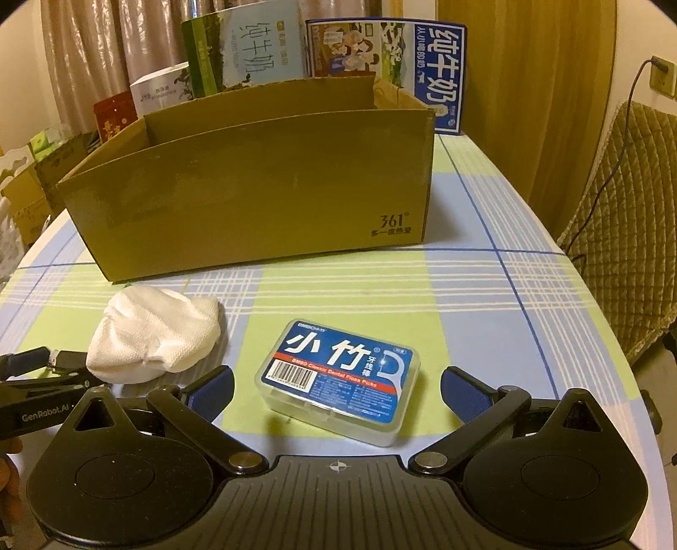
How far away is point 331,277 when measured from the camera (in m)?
0.272

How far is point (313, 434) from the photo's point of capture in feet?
0.572

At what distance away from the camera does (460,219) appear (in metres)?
0.323

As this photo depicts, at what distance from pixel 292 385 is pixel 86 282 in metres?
0.310

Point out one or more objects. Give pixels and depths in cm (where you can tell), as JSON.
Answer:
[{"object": "clear dental floss box", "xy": [339, 381]}, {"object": "cloth", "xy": [157, 339], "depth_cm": 18.3}, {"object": "cardboard box", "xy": [262, 191], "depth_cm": 23.5}, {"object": "padded chair", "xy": [626, 237]}]

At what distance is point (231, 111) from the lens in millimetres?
359

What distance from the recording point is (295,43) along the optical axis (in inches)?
15.69

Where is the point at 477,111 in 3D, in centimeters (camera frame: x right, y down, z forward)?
(31.2, -40.4, 57.1)

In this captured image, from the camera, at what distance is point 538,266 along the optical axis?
26.7 centimetres

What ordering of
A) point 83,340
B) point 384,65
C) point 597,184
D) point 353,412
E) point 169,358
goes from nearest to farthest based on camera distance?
point 353,412
point 169,358
point 83,340
point 384,65
point 597,184

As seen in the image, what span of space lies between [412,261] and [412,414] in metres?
0.145

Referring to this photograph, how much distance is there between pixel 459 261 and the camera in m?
0.276

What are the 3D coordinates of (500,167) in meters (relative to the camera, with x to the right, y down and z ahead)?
(0.404, -0.310, 0.667)

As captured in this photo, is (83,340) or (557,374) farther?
(83,340)

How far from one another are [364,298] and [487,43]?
63.7cm

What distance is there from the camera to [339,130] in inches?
8.11

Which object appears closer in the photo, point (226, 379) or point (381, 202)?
point (226, 379)

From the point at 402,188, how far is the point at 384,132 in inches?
2.08
